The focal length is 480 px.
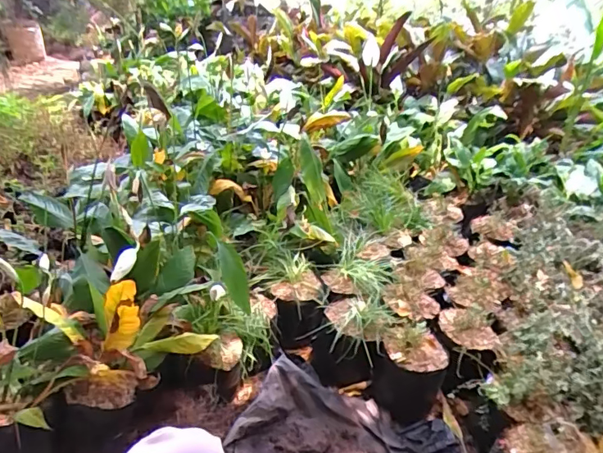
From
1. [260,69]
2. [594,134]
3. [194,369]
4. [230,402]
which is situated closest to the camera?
[194,369]

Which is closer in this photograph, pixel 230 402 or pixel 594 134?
pixel 230 402

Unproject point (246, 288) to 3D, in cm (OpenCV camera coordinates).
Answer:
(-12.4, 13.8, 105.9)

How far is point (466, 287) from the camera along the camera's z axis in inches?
51.83

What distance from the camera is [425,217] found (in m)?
1.558

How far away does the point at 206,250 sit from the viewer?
1.198 m

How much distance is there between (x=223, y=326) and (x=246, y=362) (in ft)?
0.304

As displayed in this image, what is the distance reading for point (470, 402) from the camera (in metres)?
1.139

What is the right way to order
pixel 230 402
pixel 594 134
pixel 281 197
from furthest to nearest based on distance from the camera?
pixel 594 134, pixel 281 197, pixel 230 402

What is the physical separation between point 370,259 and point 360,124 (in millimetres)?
685

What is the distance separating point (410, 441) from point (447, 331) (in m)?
0.260

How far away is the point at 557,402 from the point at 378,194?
30.08 inches

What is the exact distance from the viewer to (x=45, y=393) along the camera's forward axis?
0.826 metres

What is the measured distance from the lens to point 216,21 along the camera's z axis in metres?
2.372

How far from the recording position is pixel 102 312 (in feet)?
2.925

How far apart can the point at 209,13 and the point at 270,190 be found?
1.453 metres

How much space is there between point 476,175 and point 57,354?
4.702ft

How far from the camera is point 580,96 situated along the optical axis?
1778mm

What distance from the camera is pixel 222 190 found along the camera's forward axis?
132.2 cm

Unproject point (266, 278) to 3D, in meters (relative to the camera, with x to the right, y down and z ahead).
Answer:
(-0.091, 0.135, 1.235)

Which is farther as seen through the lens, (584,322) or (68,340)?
(584,322)

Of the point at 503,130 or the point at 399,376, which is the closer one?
the point at 399,376

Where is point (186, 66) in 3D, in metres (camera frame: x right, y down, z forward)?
(-0.537, -0.746, 2.192)
